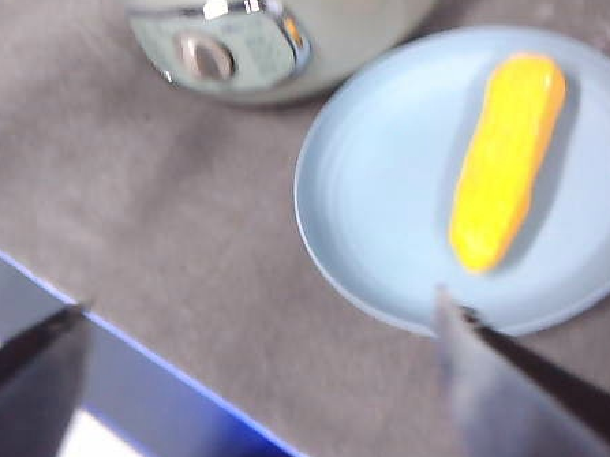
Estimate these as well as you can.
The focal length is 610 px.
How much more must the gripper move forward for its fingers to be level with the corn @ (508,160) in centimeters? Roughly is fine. 19 centimeters along the approach axis.
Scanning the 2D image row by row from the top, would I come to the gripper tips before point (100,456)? Yes.
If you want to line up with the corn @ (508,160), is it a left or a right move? I'd say right.
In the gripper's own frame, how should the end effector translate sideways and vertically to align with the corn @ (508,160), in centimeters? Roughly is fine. The gripper should go 13 centimeters right and 3 centimeters down.
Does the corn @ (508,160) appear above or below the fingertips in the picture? In the picture, the corn @ (508,160) is above the fingertips.
